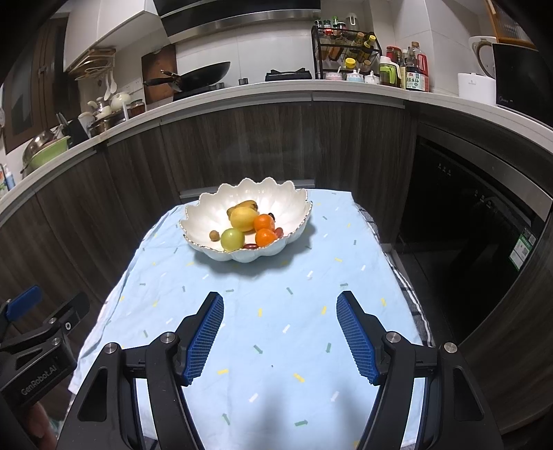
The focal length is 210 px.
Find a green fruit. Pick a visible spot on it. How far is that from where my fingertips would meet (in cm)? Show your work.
Where the fingertips would meet: at (281, 297), depth ≈ 12.9 cm
Green fruit: at (233, 238), depth ≈ 39.3 cm
Forward = object depth - fingertip depth = 39.3 - 12.9 = 26.4 cm
Right of the fingertips ≈ -8.7 cm
Down from the fingertips ≈ -3.7 cm
Distance = sqrt(forward^2 + right^2 + down^2) = sqrt(26.4^2 + (-8.7)^2 + (-3.7)^2) = 28.0 cm
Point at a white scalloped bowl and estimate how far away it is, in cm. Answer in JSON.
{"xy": [287, 202], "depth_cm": 50.9}
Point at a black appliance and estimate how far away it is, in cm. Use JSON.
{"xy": [456, 200], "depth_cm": 45.7}
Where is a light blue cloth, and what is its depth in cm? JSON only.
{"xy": [296, 394], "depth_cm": 20.3}
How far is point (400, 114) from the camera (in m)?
0.599
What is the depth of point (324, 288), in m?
0.332
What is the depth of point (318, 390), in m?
0.204
